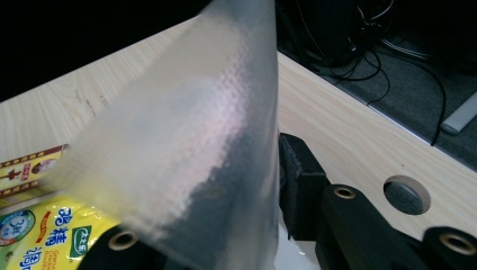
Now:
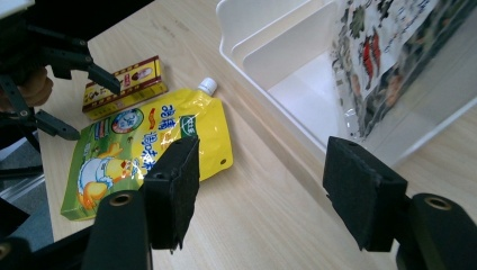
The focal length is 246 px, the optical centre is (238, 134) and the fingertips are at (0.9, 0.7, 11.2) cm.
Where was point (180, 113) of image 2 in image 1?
[76, 222]
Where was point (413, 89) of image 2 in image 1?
out of view
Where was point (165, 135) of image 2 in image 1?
[51, 254]
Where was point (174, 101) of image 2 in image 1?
[74, 205]
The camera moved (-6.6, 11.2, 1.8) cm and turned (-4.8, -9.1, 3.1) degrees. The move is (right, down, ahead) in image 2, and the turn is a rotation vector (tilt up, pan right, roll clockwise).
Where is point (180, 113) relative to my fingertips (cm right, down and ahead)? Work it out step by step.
In image 1: (76, 222)
Lens distortion: small
With the camera's turn undone = (76, 222) rotated by (4.8, 9.1, -3.1) degrees = (134, 200)
Disparity in y = 200 - 113 = 87 px
Pixels from centre = 200 - 134 = 66 px
Depth = (focal length × move down - pixels from centre × move ahead) / disparity = (246 × 11.2 - 66 × 1.8) / 87 = (2755.2 - 118.8) / 87 = 2636.4 / 87 = 30.3 cm
Right of the camera = (x - centre x) × depth / focal length = (180 - 238) × 30.3 / 246 = -7.1 cm
Down from the camera = (y - centre y) × depth / focal length = (113 - 134) × 30.3 / 246 = -2.6 cm
From the fingertips = (right, down, depth) - fingertips = (-7.1, -2.6, 30.3) - (0.9, 0.7, 11.2) = (-8.0, -3.3, 19.1) cm
Between the fingers? no
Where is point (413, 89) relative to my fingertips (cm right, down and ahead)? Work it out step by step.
In image 1: out of view, so can't triangulate
Depth by eye ≈ 13.7 cm
Right of the camera ≈ 9.9 cm
Down from the camera ≈ -2.6 cm
From the fingertips = (right, down, depth) - fingertips = (9.9, -2.6, 13.7) - (0.9, 0.7, 11.2) = (9.0, -3.3, 2.5) cm
Between the fingers? no
